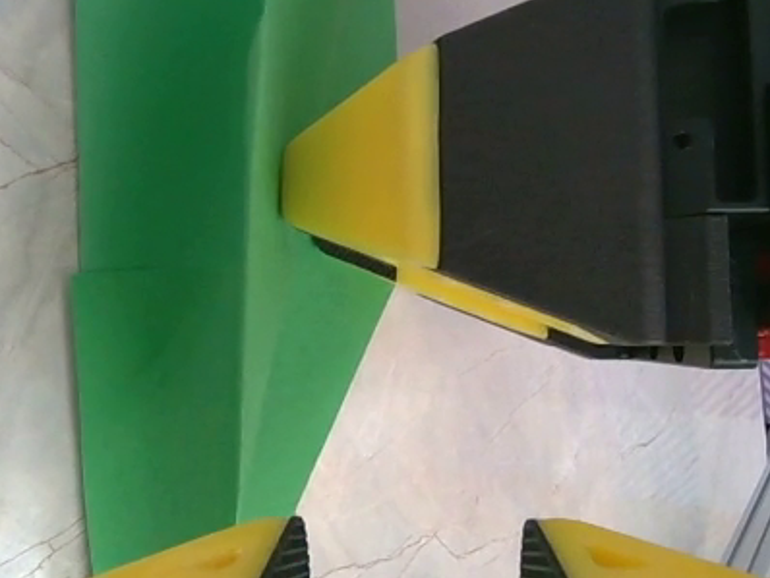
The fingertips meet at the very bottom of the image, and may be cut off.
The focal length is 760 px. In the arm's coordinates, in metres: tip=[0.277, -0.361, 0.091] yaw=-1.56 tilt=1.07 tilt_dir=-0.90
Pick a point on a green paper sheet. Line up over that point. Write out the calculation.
Green paper sheet: pixel (235, 16)
Going straight down, the gripper lands at: (83, 499)
Gap right in the picture ≈ 0.029 m
Gap up in the picture ≈ 0.099 m
Picture right, in the arm's axes = (cos(yaw), sin(yaw)) = (cos(-1.56), sin(-1.56)) = (0.011, -1.000)
Picture up, in the arm's axes = (-sin(yaw), cos(yaw)) = (1.000, 0.011)
Move = gap right * picture right + gap up * picture up = 0.029 * (0.011, -1.000) + 0.099 * (1.000, 0.011) = (0.099, -0.028) m
New position = tip + move = (0.277, -0.361) + (0.099, -0.028) = (0.376, -0.389) m
Length of the move = sqrt(0.099^2 + (-0.028)^2) = 0.103 m
Lined up already (within 0.02 m)? 0.103 >= 0.02, so no
